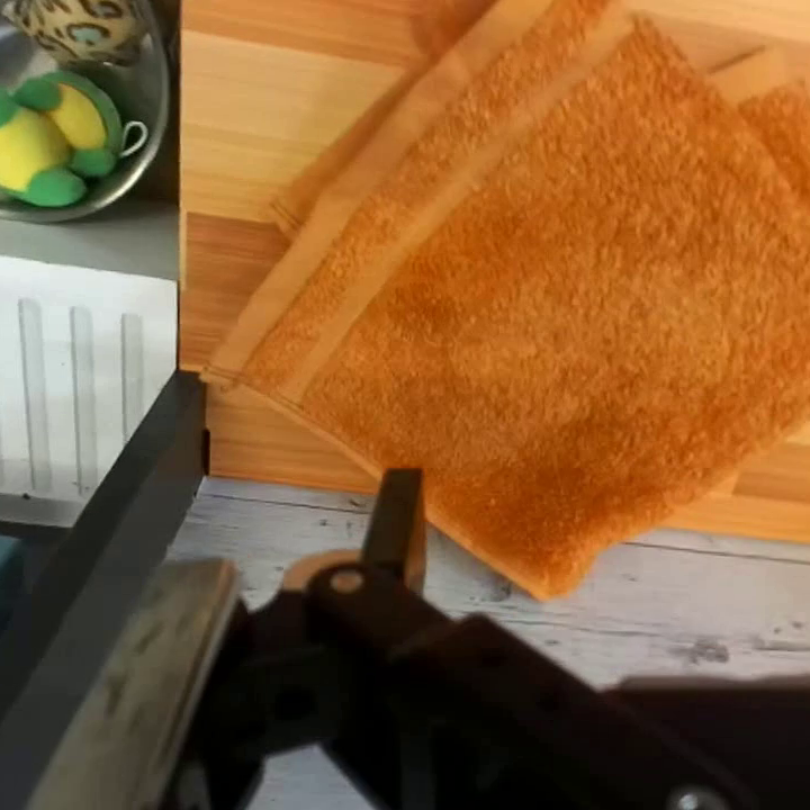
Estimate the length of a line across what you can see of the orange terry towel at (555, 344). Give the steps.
Physical span: about 18.9 cm
Edge pixels: (437, 521), (727, 90)
Span in the image = sqrt((727 - 437)^2 + (521 - 90)^2) = 519 px
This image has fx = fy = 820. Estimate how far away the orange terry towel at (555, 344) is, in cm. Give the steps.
Depth = focal length * physical span / span in the image = 820 * 18.9 / 519 = 29.9 cm
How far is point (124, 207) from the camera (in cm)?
35.2
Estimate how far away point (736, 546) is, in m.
0.365
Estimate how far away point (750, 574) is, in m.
0.353
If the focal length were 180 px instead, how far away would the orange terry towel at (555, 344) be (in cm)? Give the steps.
Depth = focal length * physical span / span in the image = 180 * 18.9 / 519 = 6.6 cm
